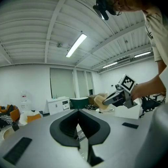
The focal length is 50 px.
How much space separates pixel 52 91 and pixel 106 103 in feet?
9.015

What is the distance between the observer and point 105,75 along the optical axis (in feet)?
16.736

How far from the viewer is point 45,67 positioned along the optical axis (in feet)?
7.016

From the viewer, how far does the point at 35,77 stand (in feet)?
5.771

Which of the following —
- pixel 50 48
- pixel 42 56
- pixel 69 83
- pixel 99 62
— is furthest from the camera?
pixel 99 62

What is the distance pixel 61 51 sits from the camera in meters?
1.819

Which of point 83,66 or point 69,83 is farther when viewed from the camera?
point 83,66

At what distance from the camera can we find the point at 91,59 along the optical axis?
3.046m

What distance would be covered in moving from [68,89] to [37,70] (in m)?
2.070

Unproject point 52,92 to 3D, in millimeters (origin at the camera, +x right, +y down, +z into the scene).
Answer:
(-1675, 451, 2292)

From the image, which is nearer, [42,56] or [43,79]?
[42,56]

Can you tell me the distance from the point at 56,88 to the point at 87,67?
9.538 feet

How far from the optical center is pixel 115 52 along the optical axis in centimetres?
252.9

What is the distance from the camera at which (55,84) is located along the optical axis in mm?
2470

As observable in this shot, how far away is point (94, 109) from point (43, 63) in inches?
143.78

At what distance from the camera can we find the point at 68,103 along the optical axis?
2218 millimetres

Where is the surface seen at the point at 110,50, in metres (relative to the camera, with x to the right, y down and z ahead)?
(1.466, -1.815, 2.255)
